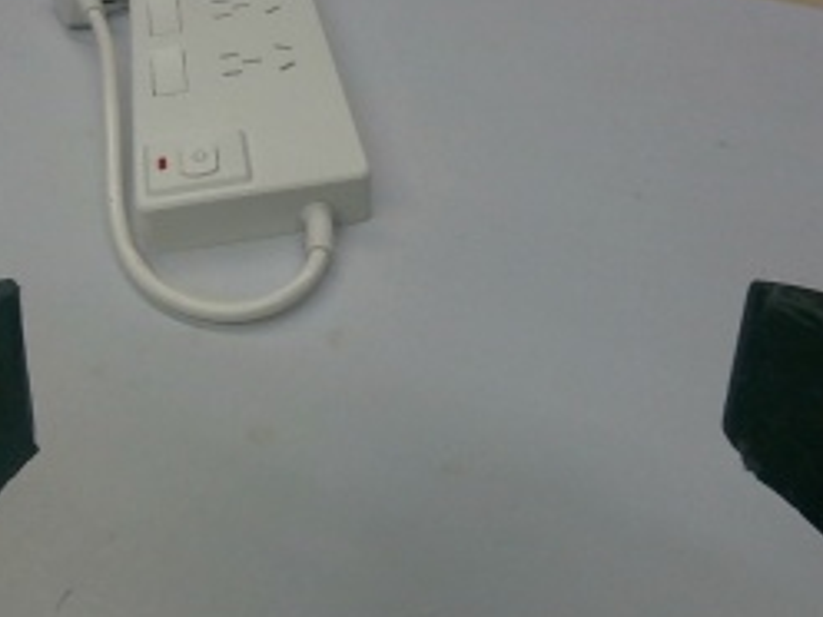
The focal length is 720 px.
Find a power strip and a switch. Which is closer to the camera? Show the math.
Power strip: pixel (247, 147), depth ≈ 27.1 cm
Switch: pixel (170, 61), depth ≈ 30.7 cm
Comparison: 27.1 < 30.7
Closer to the camera: power strip
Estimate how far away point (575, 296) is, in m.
0.25
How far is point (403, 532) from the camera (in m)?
0.20
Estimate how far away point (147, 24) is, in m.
0.33
